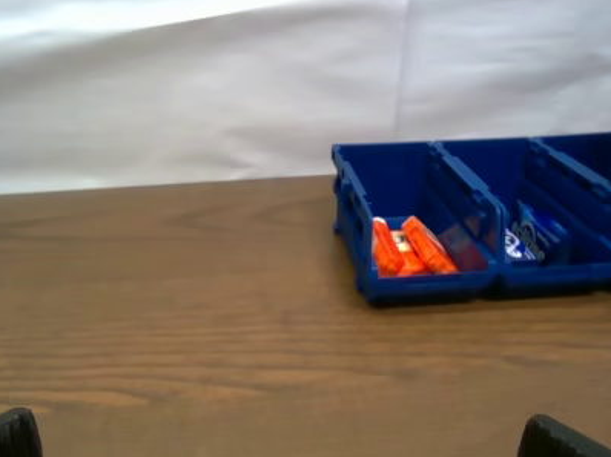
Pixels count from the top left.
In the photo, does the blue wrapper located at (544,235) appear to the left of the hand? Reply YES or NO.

NO

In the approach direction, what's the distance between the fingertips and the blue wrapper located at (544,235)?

32.1 cm

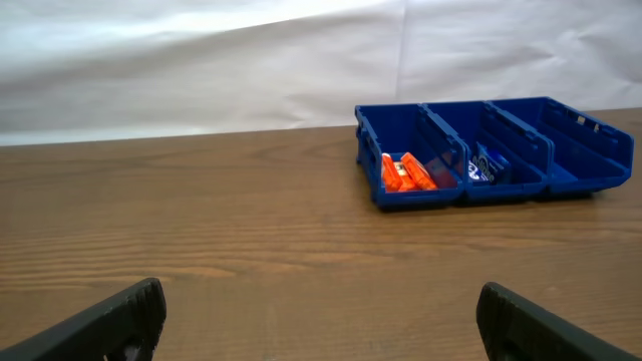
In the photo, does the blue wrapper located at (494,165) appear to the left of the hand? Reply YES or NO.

NO

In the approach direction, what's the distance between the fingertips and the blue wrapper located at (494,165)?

32.0 cm

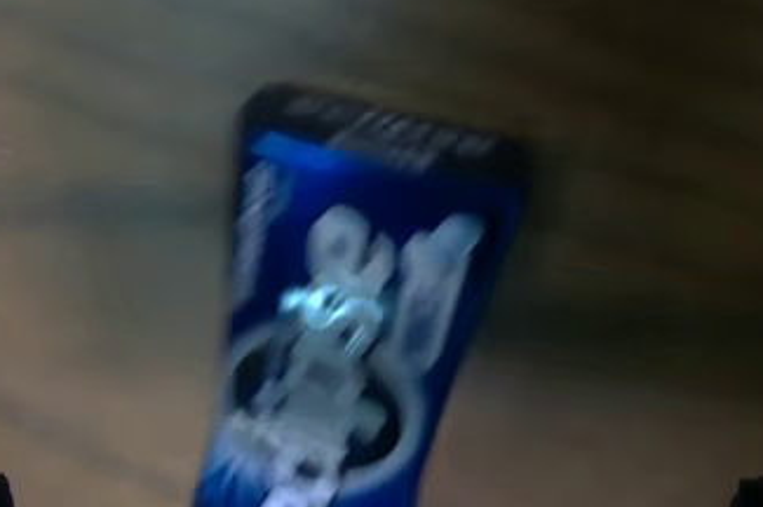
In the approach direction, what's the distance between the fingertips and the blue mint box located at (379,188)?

1.4 cm

